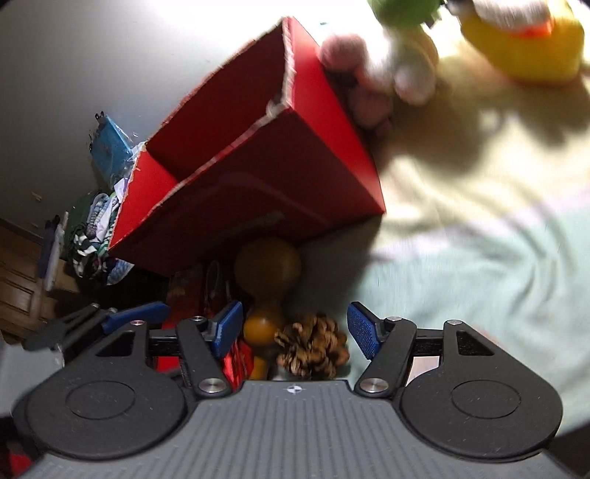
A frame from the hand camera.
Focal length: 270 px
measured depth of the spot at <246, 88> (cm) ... 29.8
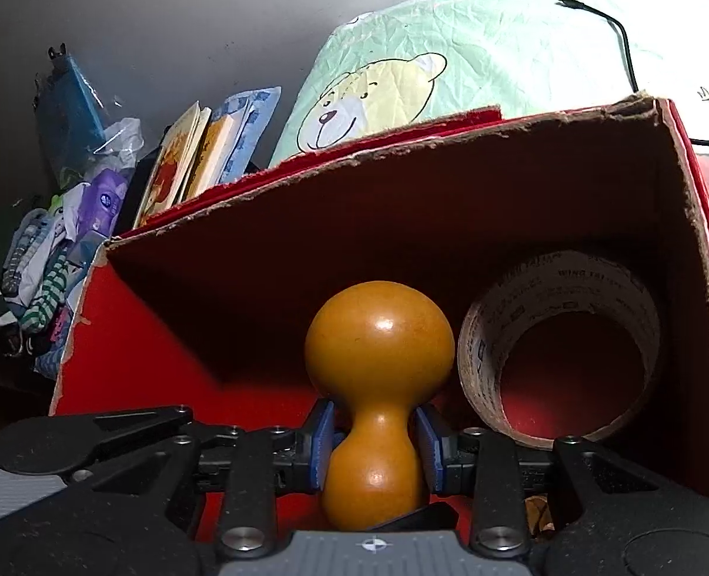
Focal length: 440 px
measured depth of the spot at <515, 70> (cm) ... 30.9
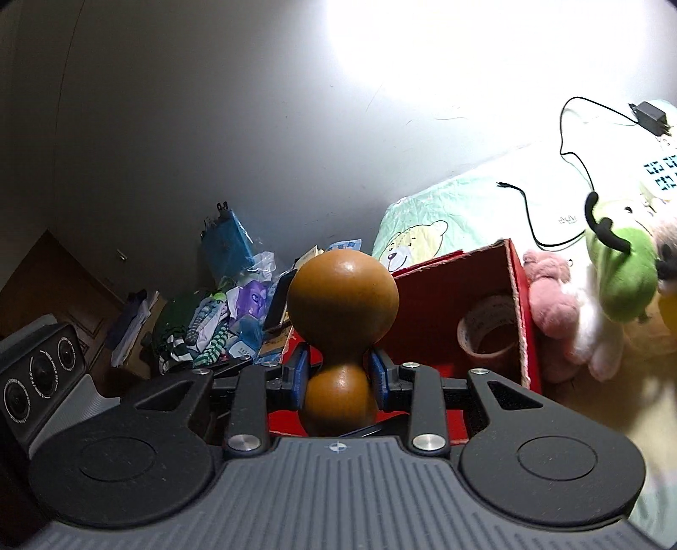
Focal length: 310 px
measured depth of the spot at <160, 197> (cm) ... 101.9
